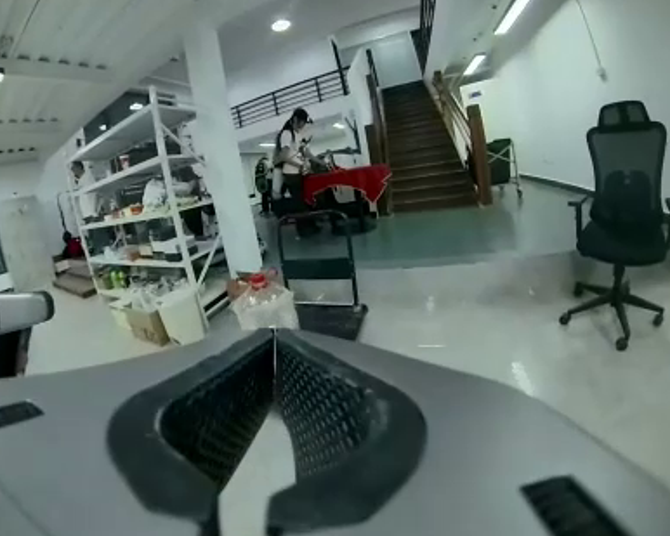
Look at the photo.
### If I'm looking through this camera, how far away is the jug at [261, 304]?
About 116 cm.

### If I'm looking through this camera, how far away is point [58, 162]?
About 339 cm.

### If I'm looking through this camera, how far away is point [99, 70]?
About 166 cm.

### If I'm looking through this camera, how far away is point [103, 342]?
About 183 cm.

